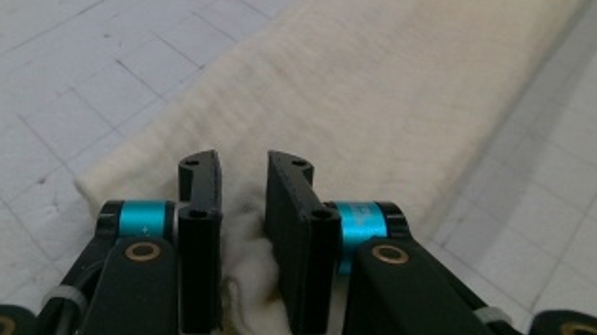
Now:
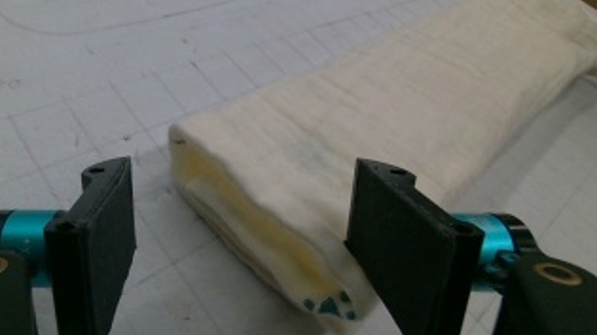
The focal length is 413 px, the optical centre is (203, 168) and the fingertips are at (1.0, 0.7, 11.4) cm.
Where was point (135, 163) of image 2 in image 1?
[54, 209]
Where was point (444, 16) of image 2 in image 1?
out of view
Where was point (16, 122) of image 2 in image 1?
out of view
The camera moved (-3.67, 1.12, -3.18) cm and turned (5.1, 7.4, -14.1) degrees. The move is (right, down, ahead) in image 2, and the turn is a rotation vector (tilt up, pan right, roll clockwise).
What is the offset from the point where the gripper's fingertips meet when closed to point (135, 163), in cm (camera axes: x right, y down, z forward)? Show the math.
Same point in image 1: (54, 209)
Lens distortion: small
Without the rotation = (54, 209) rotated by (-5.1, -7.4, 14.1) degrees = (-22, 203)
Disparity in x = -22 - 135 = -157 px
Pixels from centre = -22 - 203 = -225 px
Depth = (focal length * move right - pixels from centre * move ahead) / disparity = (413 * (-3.67) - (-225) * (-3.18)) / (-157) = (-1515.71 - 715.5) / (-157) = -2231.21 / (-157) = 14.2 cm
Right of the camera = (x - centre x) * depth / focal length = (135 - 203) * 14.2 / 413 = -2.3 cm
Down from the camera = (y - centre y) * depth / focal length = (163 - 168) * 14.2 / 413 = -0.2 cm
Offset = (right, down, depth) - fingertips = (-2.3, -0.2, 14.2) - (1.0, 0.7, 11.4) = (-3.3, -0.9, 2.8) cm
Between the fingers? no
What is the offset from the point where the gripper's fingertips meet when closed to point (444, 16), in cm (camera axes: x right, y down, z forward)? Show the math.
Same point in image 1: out of view, so can't triangulate
Depth by eye: about 22.4 cm
Right of the camera: about 13.2 cm
Down from the camera: about -8.4 cm
Offset = (right, down, depth) - fingertips = (13.2, -8.4, 22.4) - (1.0, 0.7, 11.4) = (12.2, -9.1, 11.0) cm
Between the fingers? no
